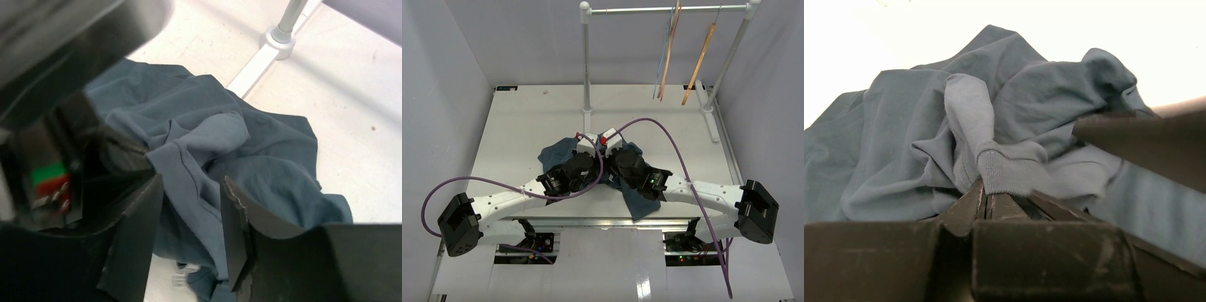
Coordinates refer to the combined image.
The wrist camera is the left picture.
Question: How far is the t-shirt at (270, 151) displaced sideways from the gripper fingers? No need to be exact.
Answer: Best guess: 10 cm right.

Question: What's the approach distance from the fingertips to the t-shirt at (270, 151)? No need to be exact.
Answer: Looks like 14 cm.

